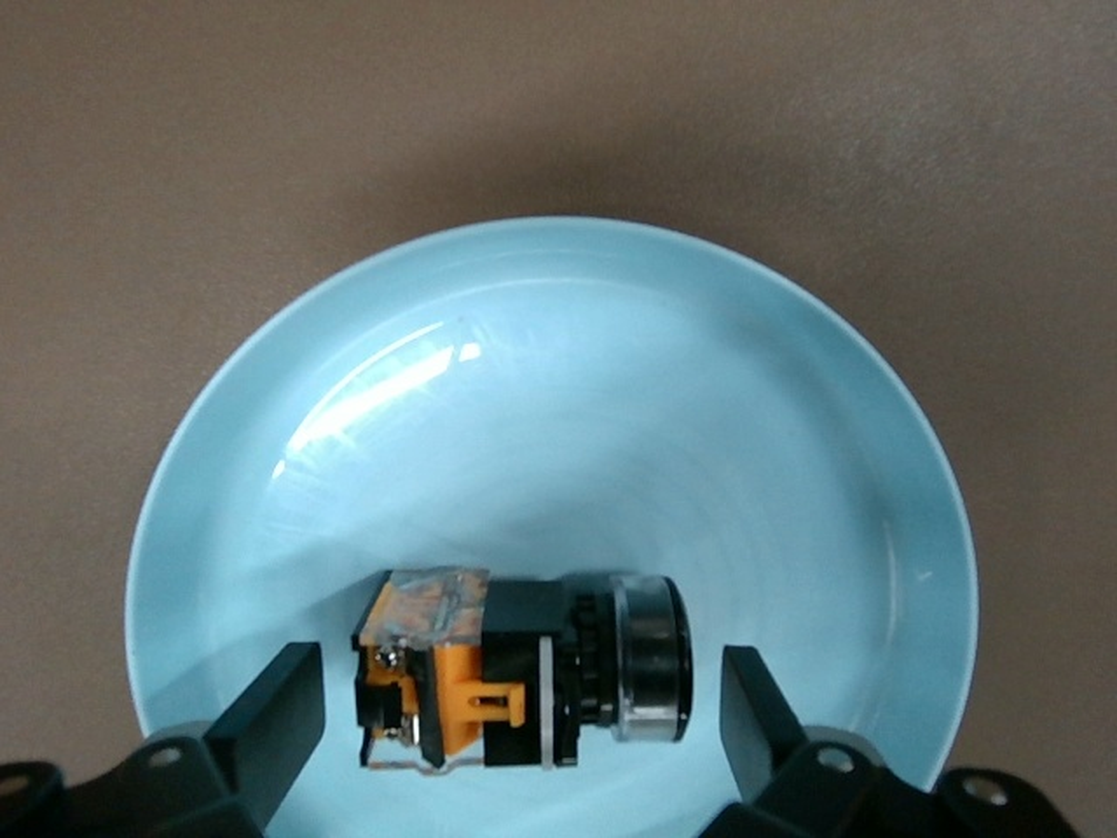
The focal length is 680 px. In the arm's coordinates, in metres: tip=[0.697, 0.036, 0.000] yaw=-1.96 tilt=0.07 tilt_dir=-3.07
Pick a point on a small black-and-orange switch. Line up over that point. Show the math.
Small black-and-orange switch: at (524, 673)
Spot straight below the gripper: (521, 682)
Gap right in the picture ≈ 0.001 m
Gap up in the picture ≈ 0.020 m
Picture right, in the arm's axes = (cos(yaw), sin(yaw)) = (cos(-1.96), sin(-1.96)) = (-0.379, -0.925)
Picture up, in the arm's axes = (-sin(yaw), cos(yaw)) = (0.925, -0.379)
Move = gap right × picture right + gap up × picture up = 0.001 × (-0.379, -0.925) + 0.020 × (0.925, -0.379) = (0.018, -0.009) m
Goal = tip + move = (0.697, 0.036) + (0.018, -0.009) = (0.715, 0.027) m
Length of the move = √(0.018² + (-0.009)²) = 0.02012 m
Lined up to begin with (within 0.02 m)? 0.02012 ≥ 0.02, so no
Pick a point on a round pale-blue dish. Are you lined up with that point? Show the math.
Round pale-blue dish: at (576, 332)
Spot straight below the gripper: (521, 682)
Gap right in the picture ≈ 0.014 m
Gap up in the picture ≈ 0.084 m
Picture right, in the arm's axes = (cos(yaw), sin(yaw)) = (cos(-1.96), sin(-1.96)) = (-0.379, -0.925)
Picture up, in the arm's axes = (-sin(yaw), cos(yaw)) = (0.925, -0.379)
Move = gap right × picture right + gap up × picture up = 0.014 × (-0.379, -0.925) + 0.084 × (0.925, -0.379) = (0.072, -0.045) m
Goal = tip + move = (0.697, 0.036) + (0.072, -0.045) = (0.769, -0.009) m
Length of the move = √(0.072² + (-0.045)²) = 0.085 m
Lined up (within 0.02 m)? 0.085 ≥ 0.02, so no
